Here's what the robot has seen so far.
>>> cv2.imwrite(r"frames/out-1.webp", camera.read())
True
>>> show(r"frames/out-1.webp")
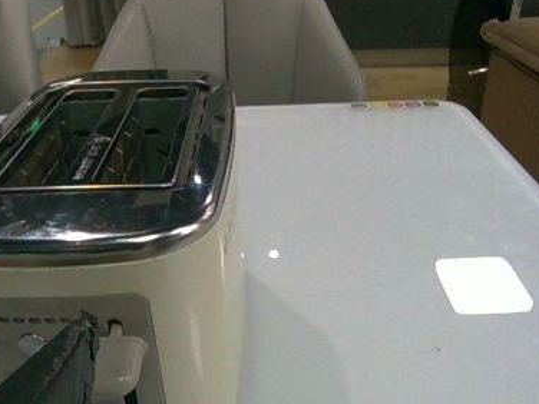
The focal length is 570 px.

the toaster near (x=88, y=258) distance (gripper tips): 17.3 centimeters.
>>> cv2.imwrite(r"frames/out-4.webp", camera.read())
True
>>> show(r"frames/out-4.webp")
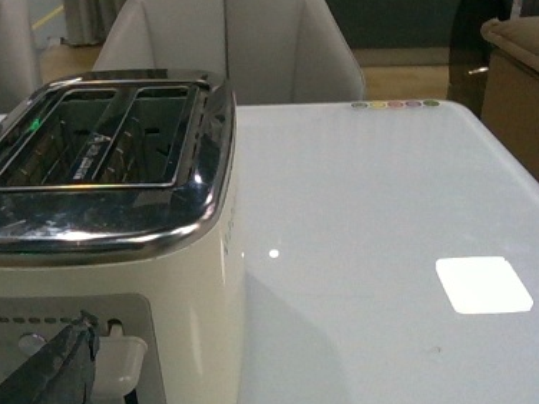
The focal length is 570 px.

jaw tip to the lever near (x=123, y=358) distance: 17.9 centimeters.
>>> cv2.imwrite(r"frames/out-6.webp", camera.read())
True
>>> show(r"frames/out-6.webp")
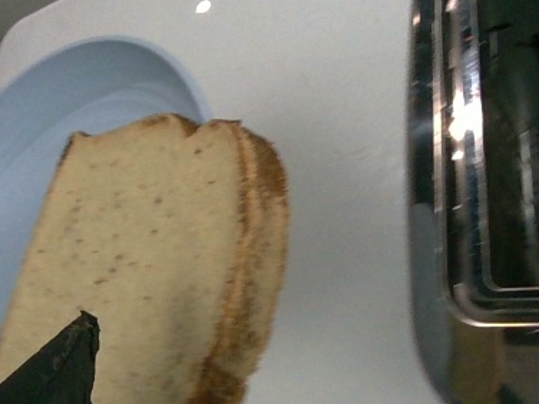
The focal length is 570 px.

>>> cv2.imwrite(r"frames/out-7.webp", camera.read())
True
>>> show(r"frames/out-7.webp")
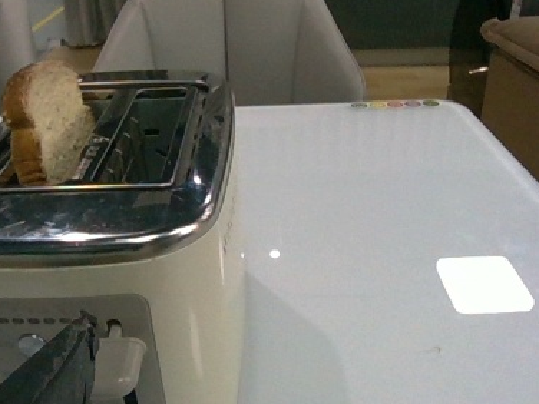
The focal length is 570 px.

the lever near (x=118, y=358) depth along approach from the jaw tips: 10.9 centimeters.
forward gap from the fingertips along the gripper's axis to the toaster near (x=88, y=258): 12.7 centimeters.
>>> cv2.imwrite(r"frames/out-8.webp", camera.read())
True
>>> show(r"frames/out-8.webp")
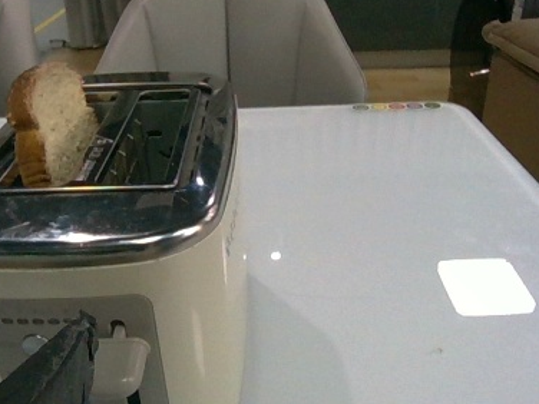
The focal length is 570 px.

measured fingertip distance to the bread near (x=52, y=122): 28.6 centimeters.
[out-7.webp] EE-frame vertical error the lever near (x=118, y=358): 12.4 centimeters down.
